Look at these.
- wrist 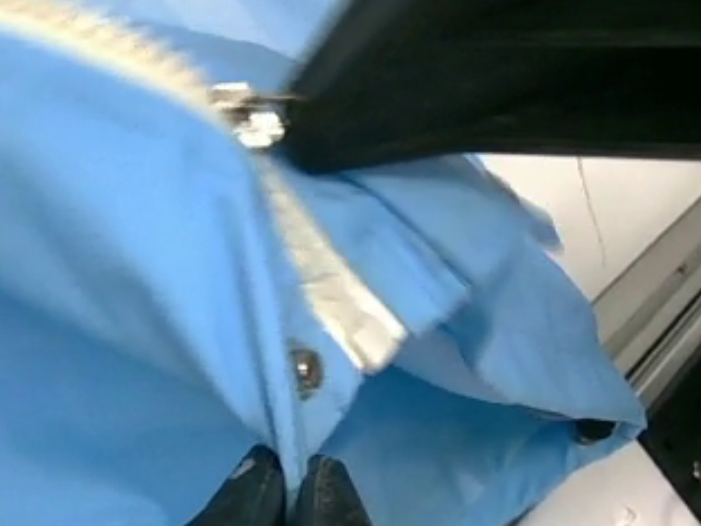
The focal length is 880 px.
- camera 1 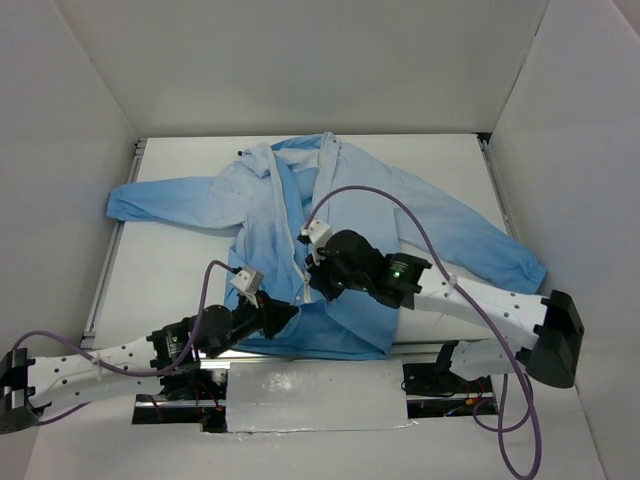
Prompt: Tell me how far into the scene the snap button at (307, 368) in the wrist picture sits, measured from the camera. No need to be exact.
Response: The snap button at (307, 368) in the wrist picture sits about 6 inches away.

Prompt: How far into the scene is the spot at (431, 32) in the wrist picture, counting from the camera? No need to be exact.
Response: It's roughly 5 inches from the lens.

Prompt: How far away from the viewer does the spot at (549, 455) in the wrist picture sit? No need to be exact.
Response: The spot at (549, 455) in the wrist picture sits about 13 inches away.

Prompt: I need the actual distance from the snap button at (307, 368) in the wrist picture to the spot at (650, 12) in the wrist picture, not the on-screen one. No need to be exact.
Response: Estimated: 3 inches.

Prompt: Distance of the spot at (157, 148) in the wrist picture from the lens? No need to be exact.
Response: Approximately 6 inches.

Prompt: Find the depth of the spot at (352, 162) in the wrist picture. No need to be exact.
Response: It's about 6 inches away.

